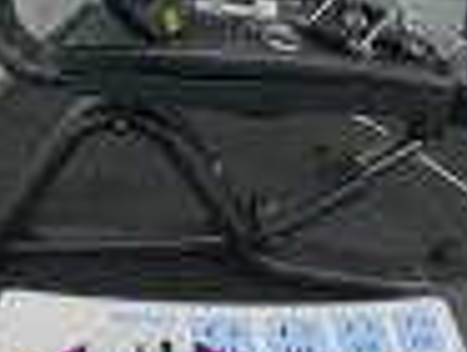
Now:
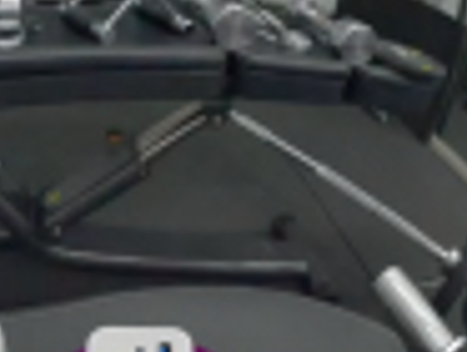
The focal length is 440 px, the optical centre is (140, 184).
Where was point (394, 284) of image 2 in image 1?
out of view
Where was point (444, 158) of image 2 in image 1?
out of view
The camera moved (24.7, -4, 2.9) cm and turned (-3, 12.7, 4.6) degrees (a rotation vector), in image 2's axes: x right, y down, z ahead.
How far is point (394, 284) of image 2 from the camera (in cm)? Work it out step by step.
Same point in image 1: out of view, so can't triangulate
Depth ≈ 41.8 cm
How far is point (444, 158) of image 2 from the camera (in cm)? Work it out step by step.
Same point in image 1: out of view, so can't triangulate
Depth ≈ 188.5 cm
